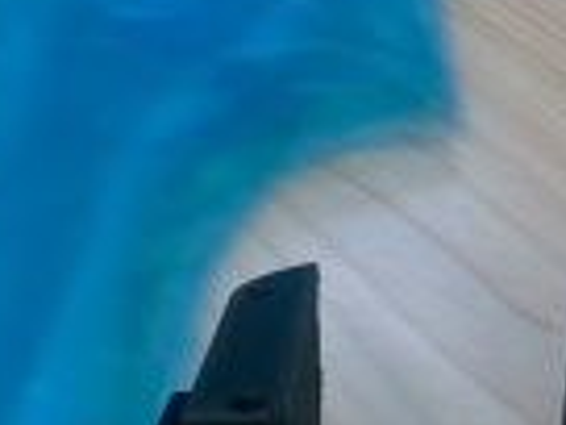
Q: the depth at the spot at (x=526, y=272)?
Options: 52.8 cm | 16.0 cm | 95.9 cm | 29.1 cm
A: 16.0 cm
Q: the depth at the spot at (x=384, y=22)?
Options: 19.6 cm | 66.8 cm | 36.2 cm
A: 19.6 cm
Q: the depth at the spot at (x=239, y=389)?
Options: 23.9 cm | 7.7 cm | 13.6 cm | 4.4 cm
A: 7.7 cm
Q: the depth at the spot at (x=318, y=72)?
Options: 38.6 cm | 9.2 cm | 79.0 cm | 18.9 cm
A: 18.9 cm
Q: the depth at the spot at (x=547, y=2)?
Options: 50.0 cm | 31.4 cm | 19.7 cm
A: 19.7 cm
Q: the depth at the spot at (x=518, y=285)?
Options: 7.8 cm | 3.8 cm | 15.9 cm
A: 15.9 cm
